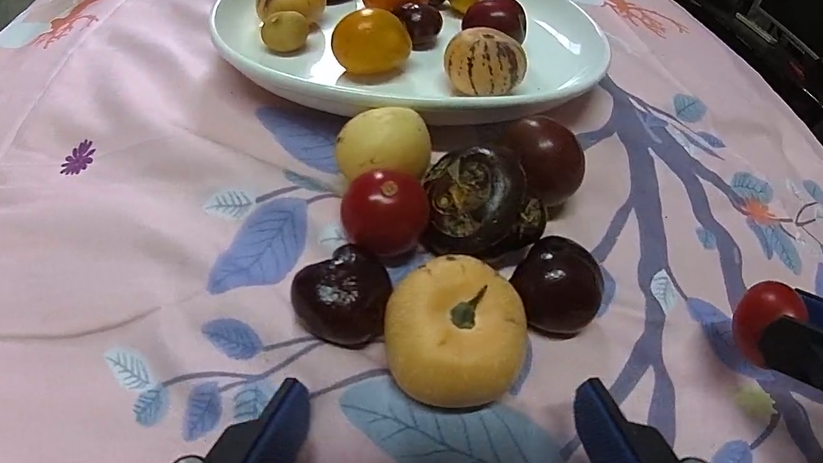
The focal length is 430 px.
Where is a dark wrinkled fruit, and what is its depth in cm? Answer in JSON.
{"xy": [337, 297], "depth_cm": 12.6}
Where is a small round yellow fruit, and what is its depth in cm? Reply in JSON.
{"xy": [388, 136], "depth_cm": 15.2}
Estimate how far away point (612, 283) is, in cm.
16.8
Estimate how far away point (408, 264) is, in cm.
15.4
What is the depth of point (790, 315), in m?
0.105
